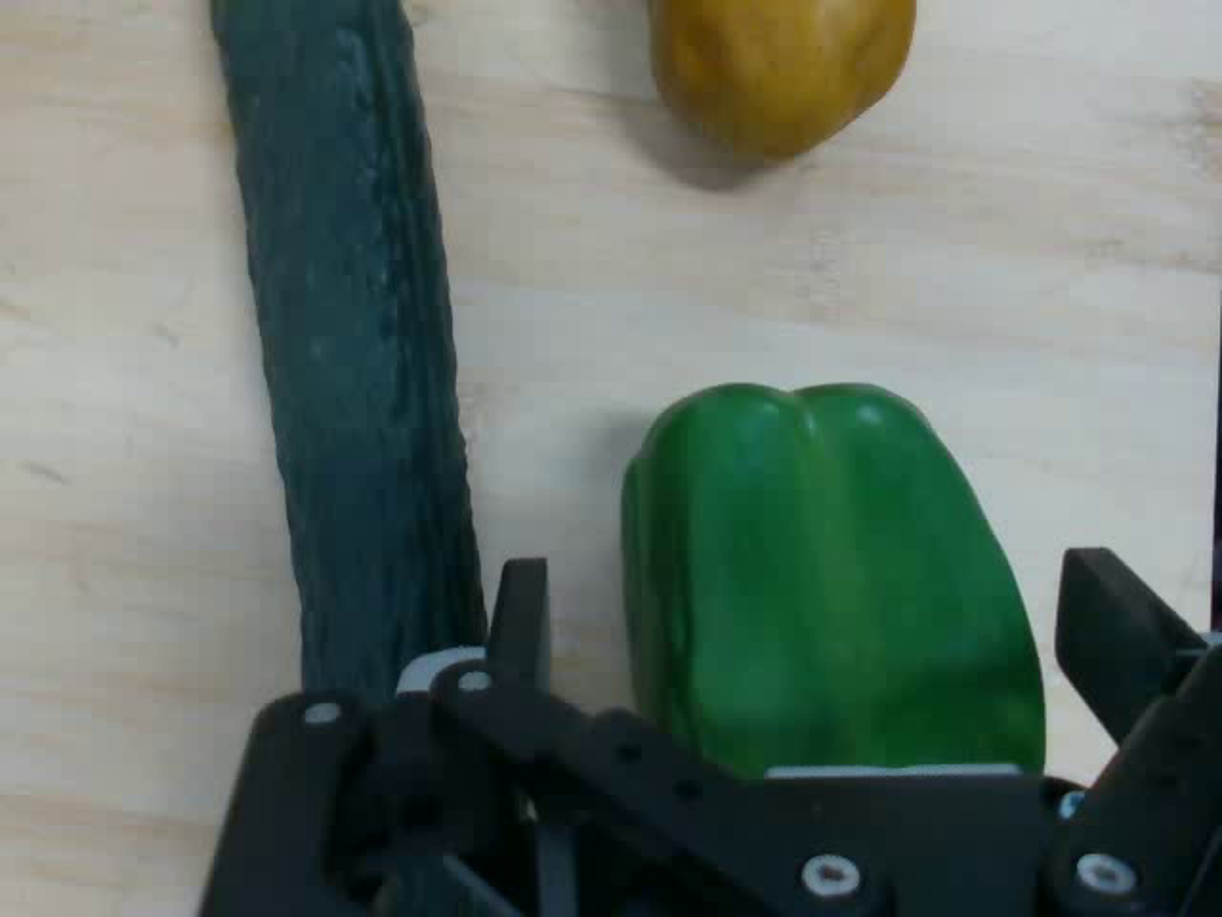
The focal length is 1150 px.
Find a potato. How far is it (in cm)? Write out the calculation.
Location: (781, 65)
Edge pixels: (657, 81), (894, 81)
Apparent size = 894 - 657 = 237 px
True size ~ 4.8 cm
Depth = focal length * true size / apparent size = 1150 * 4.8 / 237 = 23.3 cm
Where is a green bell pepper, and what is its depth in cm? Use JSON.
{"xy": [831, 575], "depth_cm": 18.7}
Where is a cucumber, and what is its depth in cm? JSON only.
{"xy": [354, 365], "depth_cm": 21.5}
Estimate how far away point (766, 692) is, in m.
0.18
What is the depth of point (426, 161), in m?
0.23
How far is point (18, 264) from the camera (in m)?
0.26
